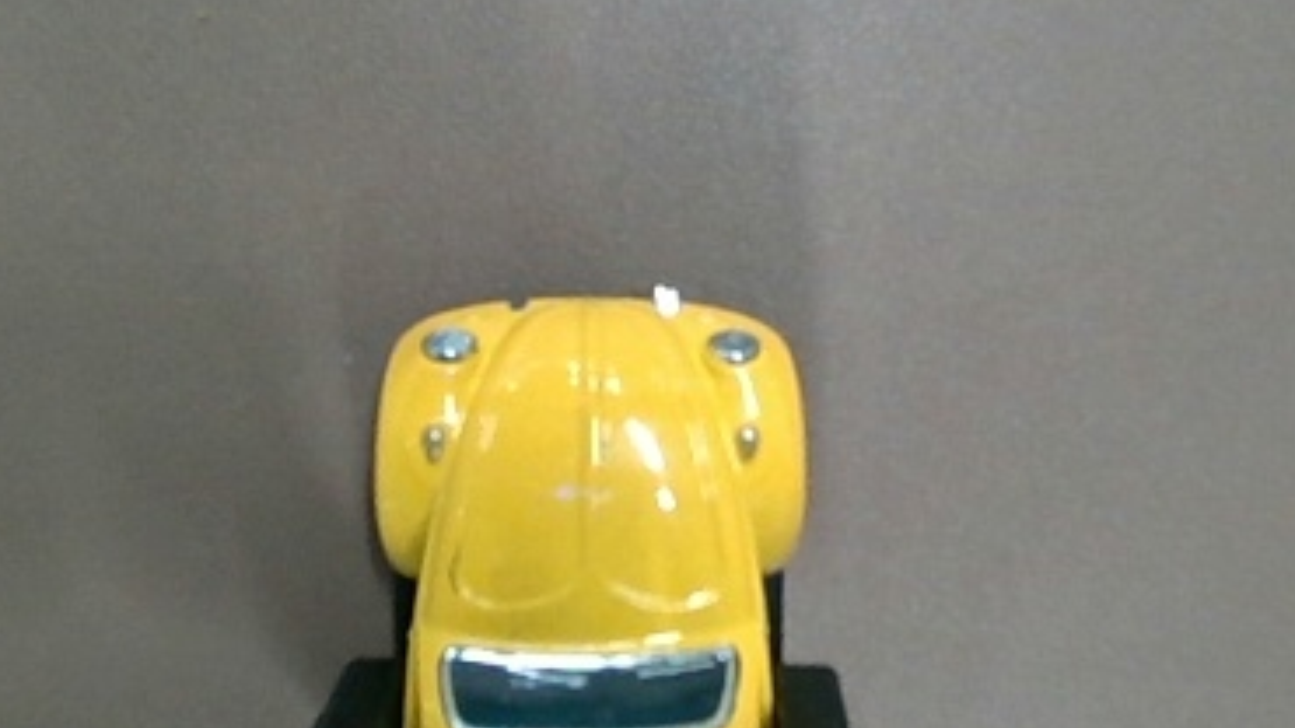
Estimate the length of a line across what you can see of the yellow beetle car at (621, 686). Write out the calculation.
Actual span ≈ 3.6 cm
Edges: (407, 686), (771, 686)
Apparent span = 771 − 407 = 364 px
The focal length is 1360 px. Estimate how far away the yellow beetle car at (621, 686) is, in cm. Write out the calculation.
Depth = focal length × actual span ÷ apparent span = 1360 × 3.6 ÷ 364 = 13.5 cm
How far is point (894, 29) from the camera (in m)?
0.164
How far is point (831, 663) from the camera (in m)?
0.167
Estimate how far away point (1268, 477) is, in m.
0.173
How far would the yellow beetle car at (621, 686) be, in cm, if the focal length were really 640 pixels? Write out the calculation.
Depth = focal length × actual span ÷ apparent span = 640 × 3.6 ÷ 364 = 6.3 cm
